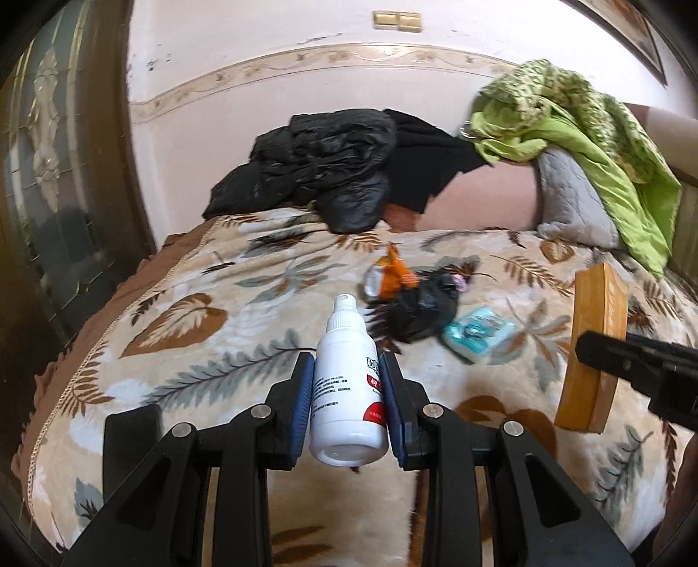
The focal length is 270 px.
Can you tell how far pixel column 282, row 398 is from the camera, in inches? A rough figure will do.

3 inches.

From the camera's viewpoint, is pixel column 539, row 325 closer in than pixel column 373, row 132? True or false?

True.

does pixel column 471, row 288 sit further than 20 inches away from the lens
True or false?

False.

